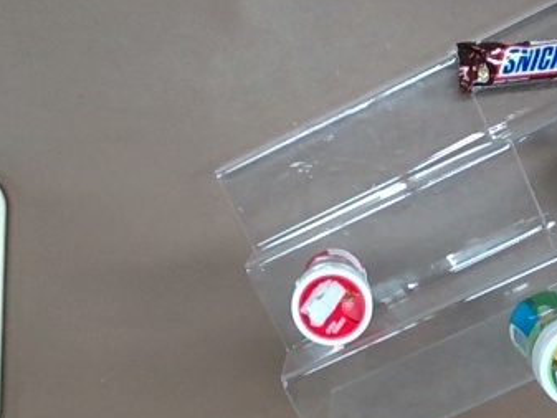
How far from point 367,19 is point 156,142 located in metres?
0.211

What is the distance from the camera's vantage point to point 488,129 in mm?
554

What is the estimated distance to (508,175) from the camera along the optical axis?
1.835 feet

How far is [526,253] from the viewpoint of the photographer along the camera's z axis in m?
0.555

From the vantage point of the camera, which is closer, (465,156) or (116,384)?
(465,156)

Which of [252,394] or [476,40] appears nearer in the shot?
[476,40]

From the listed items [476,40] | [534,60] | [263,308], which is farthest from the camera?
[263,308]

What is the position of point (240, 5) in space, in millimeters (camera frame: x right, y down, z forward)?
(-31, -171, 570)

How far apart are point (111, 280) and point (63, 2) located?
24.1cm

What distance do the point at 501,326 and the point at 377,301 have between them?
11.1cm

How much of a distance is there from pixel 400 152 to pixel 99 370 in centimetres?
34.1

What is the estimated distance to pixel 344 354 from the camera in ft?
1.718

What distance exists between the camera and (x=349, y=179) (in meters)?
0.572

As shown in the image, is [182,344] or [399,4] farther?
[182,344]

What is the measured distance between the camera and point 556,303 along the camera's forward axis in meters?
0.372

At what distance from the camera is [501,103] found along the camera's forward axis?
21.61 inches

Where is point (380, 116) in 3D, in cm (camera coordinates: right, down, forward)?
(8.8, -7.9, 56.2)

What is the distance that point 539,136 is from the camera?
55.1cm

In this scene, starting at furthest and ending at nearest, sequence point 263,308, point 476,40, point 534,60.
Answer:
1. point 263,308
2. point 476,40
3. point 534,60

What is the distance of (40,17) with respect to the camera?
0.591m

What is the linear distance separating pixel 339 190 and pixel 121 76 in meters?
0.211

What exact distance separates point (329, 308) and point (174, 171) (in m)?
0.244

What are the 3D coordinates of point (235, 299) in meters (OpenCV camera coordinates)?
(-0.039, 0.083, 0.601)
